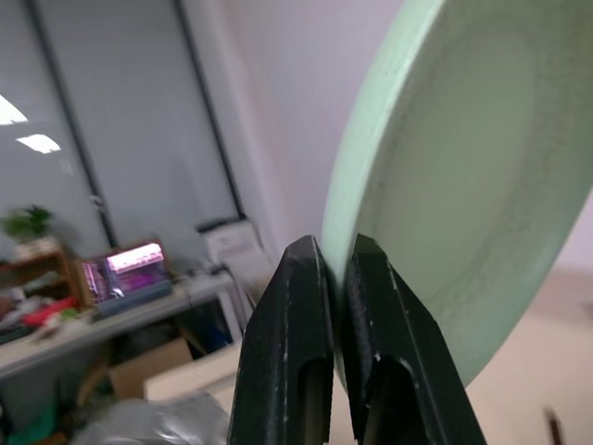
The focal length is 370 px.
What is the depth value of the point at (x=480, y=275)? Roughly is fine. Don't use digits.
Seventeen centimetres.
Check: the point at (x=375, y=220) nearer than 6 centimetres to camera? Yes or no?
No.
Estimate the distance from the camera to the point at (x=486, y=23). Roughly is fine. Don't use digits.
Eleven centimetres.
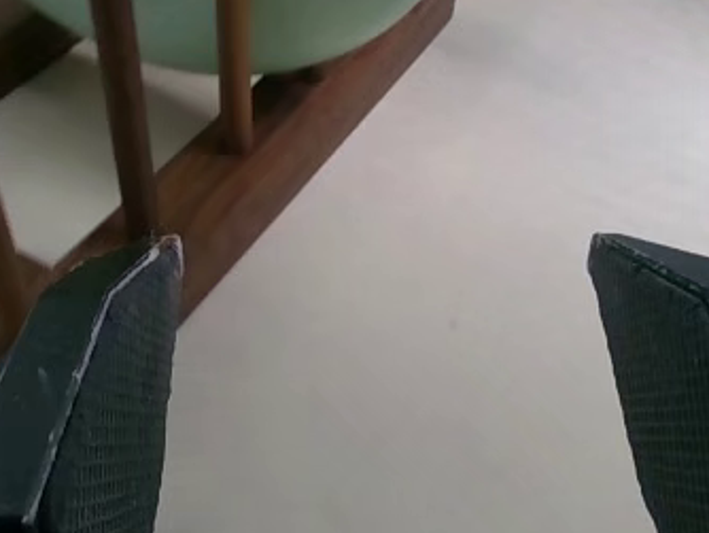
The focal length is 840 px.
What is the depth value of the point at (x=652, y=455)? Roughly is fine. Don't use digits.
Nine centimetres.
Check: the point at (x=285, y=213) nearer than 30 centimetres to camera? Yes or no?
Yes.
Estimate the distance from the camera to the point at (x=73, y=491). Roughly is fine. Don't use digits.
Seven centimetres.
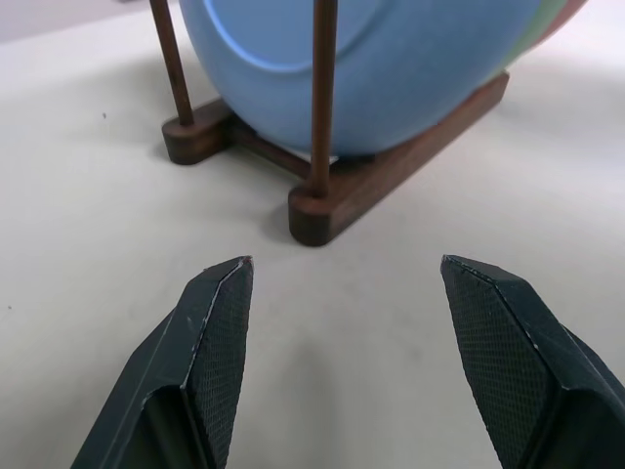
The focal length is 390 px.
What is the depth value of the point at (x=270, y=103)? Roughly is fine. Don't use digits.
Sixteen centimetres.
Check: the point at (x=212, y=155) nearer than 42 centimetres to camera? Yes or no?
Yes.
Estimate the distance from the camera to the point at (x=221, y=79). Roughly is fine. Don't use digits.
Eighteen centimetres.
